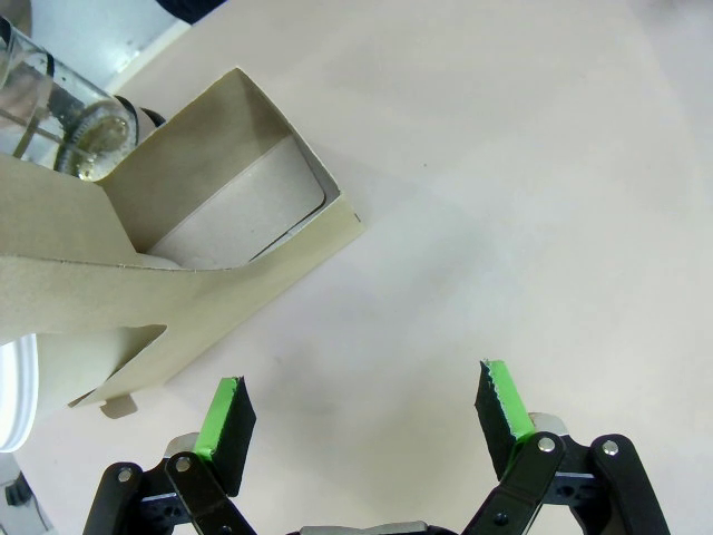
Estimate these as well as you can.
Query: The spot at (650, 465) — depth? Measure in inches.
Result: About 8.0 in.
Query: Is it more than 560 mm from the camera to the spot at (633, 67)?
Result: No.
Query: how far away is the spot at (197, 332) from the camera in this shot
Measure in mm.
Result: About 218 mm.
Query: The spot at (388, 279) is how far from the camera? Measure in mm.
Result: About 245 mm.
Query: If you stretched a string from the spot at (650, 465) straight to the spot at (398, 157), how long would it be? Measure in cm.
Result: About 27.5 cm.
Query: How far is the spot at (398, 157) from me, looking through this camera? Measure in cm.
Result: About 25.1 cm.
